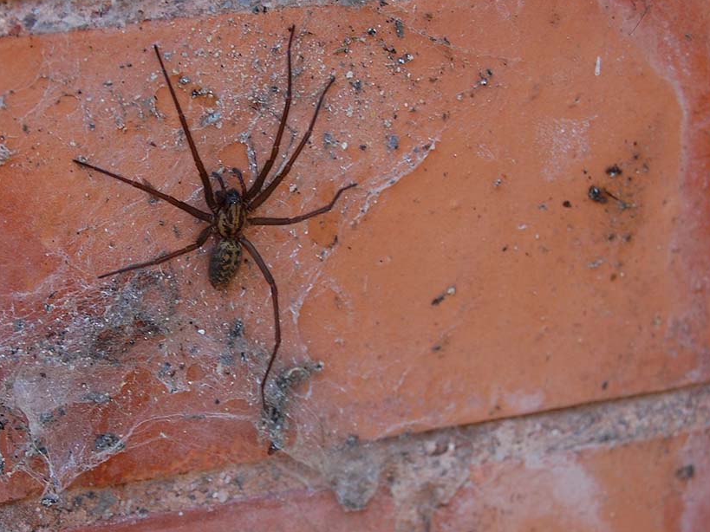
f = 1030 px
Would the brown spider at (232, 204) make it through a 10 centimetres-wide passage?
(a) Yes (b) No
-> a
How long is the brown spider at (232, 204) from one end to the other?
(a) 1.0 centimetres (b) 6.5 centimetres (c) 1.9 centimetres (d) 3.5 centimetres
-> b
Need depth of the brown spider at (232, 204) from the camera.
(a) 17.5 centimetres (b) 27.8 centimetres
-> a
